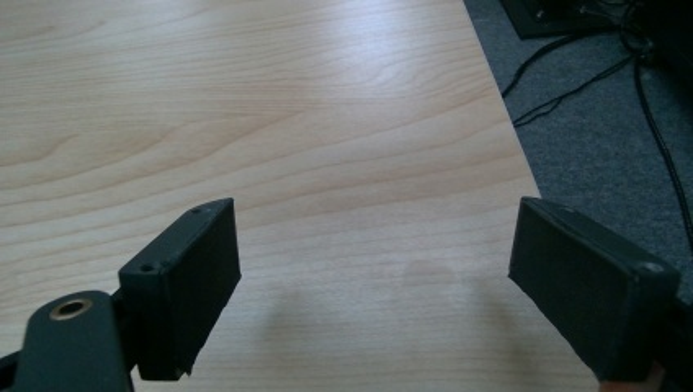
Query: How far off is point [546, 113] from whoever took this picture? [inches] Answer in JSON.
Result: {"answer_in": 41.2}
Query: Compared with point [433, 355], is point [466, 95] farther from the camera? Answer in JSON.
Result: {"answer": true}
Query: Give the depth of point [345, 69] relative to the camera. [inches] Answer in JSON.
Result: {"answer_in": 6.8}
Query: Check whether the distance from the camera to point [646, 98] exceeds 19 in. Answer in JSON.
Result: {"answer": true}
